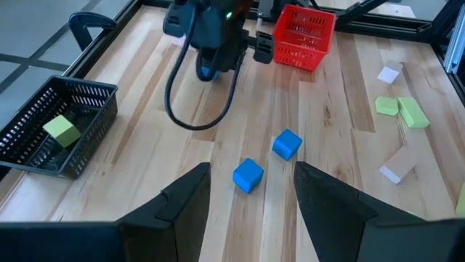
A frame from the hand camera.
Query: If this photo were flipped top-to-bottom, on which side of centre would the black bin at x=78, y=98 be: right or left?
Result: left
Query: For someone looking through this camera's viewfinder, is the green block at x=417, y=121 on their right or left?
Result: right
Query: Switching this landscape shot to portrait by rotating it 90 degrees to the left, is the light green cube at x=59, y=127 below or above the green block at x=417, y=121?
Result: below
